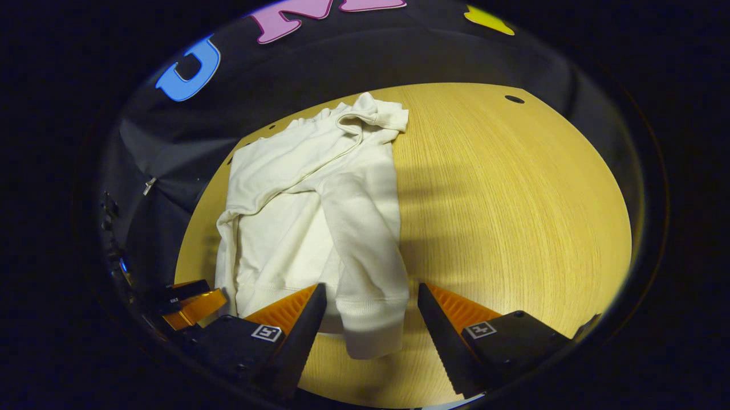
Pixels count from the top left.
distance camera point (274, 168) Maybe 11.2 inches.
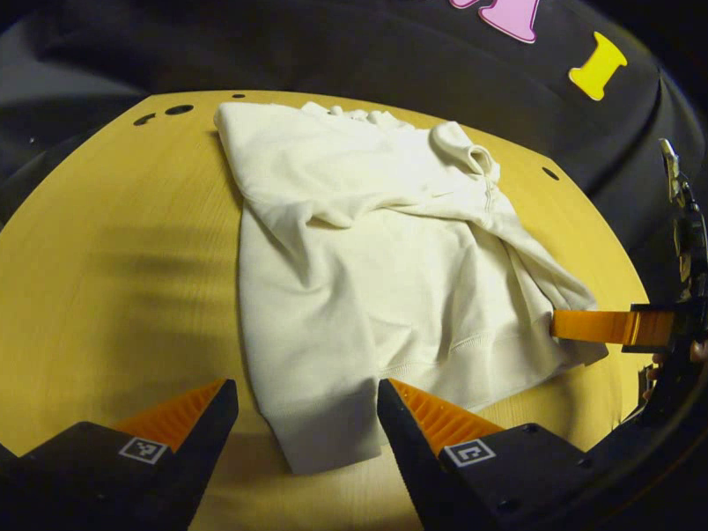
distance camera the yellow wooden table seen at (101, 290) Maybe 6.2 inches.
